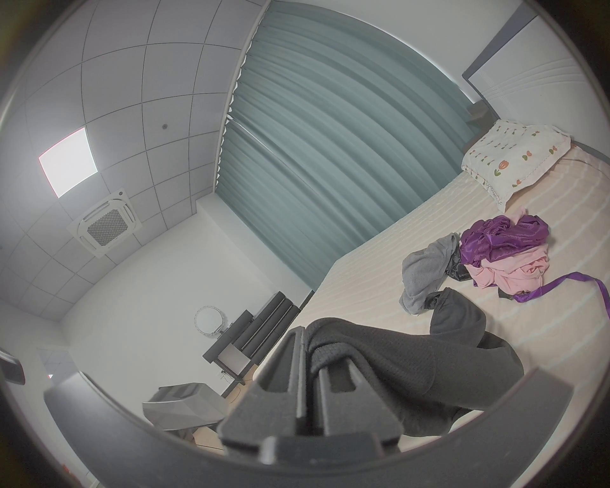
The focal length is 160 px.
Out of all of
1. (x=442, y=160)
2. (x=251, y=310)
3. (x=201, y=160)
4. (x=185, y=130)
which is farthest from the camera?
(x=251, y=310)

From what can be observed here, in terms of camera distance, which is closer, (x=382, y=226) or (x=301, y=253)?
(x=382, y=226)

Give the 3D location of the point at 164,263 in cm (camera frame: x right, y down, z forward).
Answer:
(-253.9, 34.6, 243.0)

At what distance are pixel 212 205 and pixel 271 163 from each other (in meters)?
1.714

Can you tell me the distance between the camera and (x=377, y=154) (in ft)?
4.293

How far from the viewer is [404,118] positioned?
1.007 metres

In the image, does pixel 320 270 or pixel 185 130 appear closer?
pixel 185 130

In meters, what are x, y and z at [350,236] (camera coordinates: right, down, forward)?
(0.566, -0.093, 1.989)

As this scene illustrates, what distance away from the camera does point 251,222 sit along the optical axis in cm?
298.3

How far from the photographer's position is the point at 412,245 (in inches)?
31.01

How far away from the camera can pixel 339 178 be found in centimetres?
163.9

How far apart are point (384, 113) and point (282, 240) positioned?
87.69 inches

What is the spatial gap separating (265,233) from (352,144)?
2051 mm

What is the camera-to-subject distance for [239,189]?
261.5 cm

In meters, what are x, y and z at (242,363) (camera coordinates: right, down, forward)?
(-1.035, 1.987, 2.295)

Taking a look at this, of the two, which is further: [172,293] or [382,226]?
[172,293]

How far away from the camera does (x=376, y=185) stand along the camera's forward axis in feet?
4.848

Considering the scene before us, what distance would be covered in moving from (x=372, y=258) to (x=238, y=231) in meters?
2.552

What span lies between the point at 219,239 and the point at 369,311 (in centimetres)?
315.8

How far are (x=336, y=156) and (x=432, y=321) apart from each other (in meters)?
1.600

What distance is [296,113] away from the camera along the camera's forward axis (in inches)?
56.66

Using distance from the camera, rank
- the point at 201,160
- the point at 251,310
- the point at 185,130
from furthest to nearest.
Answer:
1. the point at 251,310
2. the point at 201,160
3. the point at 185,130

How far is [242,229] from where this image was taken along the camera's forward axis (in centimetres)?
301.7
